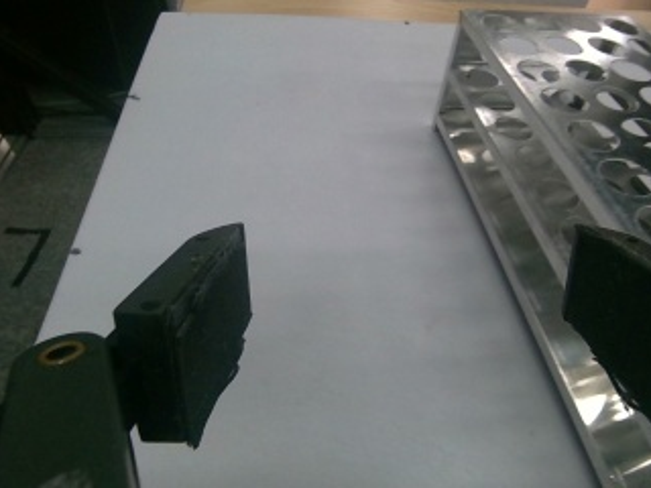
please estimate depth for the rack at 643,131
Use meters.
0.16 meters
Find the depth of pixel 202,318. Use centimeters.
8 centimeters
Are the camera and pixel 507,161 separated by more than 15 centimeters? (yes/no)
Yes
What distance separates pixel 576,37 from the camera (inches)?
8 inches
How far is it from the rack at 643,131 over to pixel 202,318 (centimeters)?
17 centimeters
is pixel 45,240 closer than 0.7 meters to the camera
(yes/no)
No
